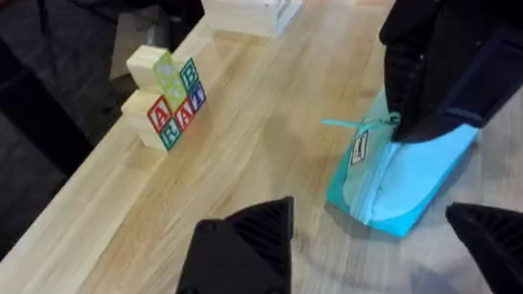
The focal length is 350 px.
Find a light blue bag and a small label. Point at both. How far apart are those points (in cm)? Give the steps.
Light blue bag: at (390, 174), depth ≈ 25.3 cm
Small label: at (360, 143), depth ≈ 27.5 cm
Gap in the image plane ≈ 3.0 cm
Depth gap = 27.5 − 25.3 = 2.2 cm
Straight-line distance = √(gap in the image plane² + depth gap²) = √(3.0² + 2.2²) = 3.7 cm
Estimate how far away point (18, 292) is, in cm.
30.2
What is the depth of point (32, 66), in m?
1.906
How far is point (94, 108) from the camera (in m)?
1.659
